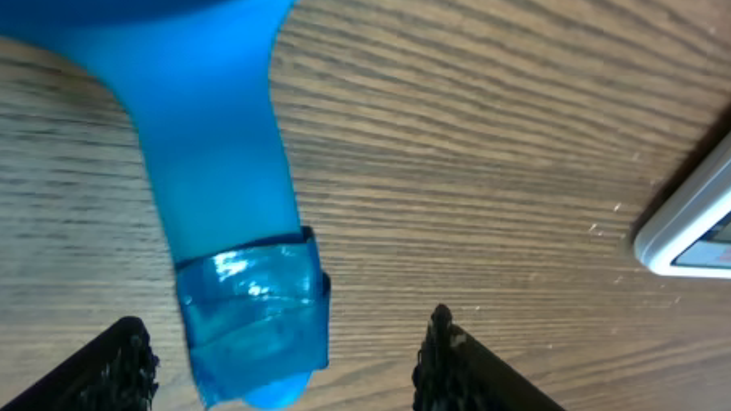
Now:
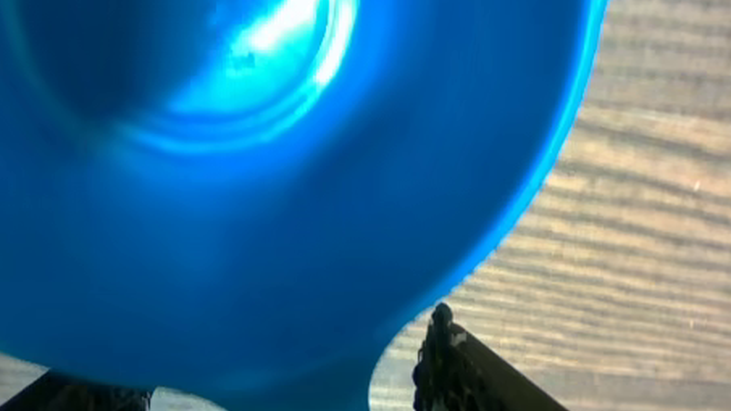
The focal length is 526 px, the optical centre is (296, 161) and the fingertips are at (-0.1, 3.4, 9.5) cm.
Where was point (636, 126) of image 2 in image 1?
out of view
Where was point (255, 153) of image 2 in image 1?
out of view
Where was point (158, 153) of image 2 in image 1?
out of view
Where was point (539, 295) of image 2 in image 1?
[438, 71]
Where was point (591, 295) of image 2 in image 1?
[485, 76]
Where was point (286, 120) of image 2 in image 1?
out of view
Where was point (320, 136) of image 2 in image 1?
out of view
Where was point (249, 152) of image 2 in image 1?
out of view
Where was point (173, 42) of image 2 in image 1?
out of view
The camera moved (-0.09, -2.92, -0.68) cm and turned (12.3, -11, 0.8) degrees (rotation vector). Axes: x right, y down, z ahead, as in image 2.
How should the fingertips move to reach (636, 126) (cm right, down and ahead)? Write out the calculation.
Same point in image 1: out of view, so can't triangulate
Depth by eye ≈ 11.7 cm
Right of the camera = (x − centre x) × depth ÷ focal length = (636 − 296) × 11.7 ÷ 526 = 7.6 cm
Down from the camera = (y − centre y) × depth ÷ focal length = (126 − 161) × 11.7 ÷ 526 = -0.8 cm
Offset = (right, down, depth) − fingertips = (7.6, -0.8, 11.7) − (-0.1, 3.4, 9.5) = (7.7, -4.2, 2.2) cm
Between the fingers? no
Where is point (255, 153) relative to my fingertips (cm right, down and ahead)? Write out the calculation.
Same point in image 1: out of view, so can't triangulate
Depth by eye ≈ 10.0 cm
Right of the camera = (x − centre x) × depth ÷ focal length = (255 − 296) × 10.0 ÷ 526 = -0.8 cm
Down from the camera = (y − centre y) × depth ÷ focal length = (153 − 161) × 10.0 ÷ 526 = -0.2 cm
Offset = (right, down, depth) − fingertips = (-0.8, -0.2, 10.0) − (-0.1, 3.4, 9.5) = (-0.7, -3.6, 0.5) cm
Between the fingers? no
